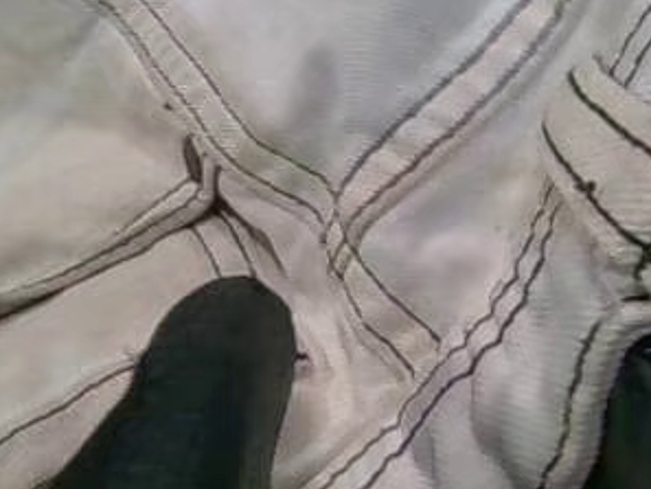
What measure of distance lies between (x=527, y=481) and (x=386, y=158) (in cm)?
4.8

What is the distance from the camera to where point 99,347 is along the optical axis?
13.1 centimetres

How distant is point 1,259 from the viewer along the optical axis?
156 millimetres

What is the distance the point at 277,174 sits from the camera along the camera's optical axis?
4.97 inches

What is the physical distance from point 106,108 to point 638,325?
107mm

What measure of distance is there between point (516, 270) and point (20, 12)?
117mm

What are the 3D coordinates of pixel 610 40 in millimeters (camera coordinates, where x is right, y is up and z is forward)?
(28, 20, 88)

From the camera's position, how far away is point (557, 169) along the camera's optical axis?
0.082 m

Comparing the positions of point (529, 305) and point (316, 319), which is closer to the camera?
point (529, 305)

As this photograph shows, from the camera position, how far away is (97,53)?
6.02 inches

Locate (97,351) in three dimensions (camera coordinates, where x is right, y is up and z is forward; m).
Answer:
(-0.033, -0.016, 0.131)

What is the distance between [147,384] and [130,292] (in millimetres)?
63

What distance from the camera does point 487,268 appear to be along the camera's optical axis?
101 millimetres

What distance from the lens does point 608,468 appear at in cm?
6.9

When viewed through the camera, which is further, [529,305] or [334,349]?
[334,349]

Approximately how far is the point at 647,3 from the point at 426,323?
0.044 m

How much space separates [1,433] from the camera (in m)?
0.126

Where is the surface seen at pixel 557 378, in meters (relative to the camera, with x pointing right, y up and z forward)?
(0.020, -0.012, 0.076)

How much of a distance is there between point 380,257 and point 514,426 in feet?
0.124

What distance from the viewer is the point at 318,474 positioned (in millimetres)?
106
